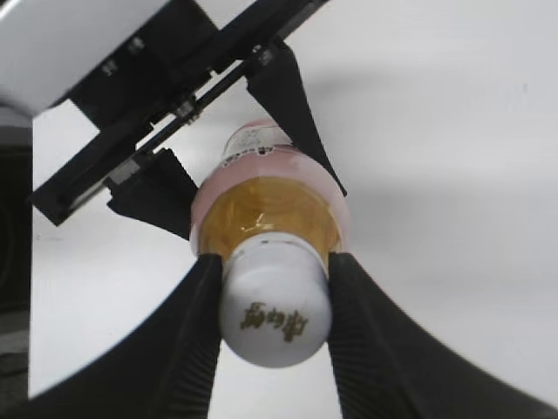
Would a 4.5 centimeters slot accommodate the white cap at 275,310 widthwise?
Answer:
Yes
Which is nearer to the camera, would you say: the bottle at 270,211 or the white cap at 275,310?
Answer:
white cap
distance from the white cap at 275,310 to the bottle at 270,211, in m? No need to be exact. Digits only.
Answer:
0.03
